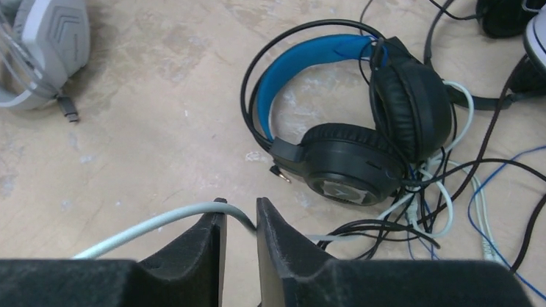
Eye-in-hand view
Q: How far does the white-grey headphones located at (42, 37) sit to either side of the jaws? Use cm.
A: 25.6 cm left
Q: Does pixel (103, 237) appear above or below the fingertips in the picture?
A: below
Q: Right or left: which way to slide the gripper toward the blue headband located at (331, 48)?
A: right
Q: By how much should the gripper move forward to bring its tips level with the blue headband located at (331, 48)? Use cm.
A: 26.0 cm
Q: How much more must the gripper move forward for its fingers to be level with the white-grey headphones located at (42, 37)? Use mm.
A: 304 mm
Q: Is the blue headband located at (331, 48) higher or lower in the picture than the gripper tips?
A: higher
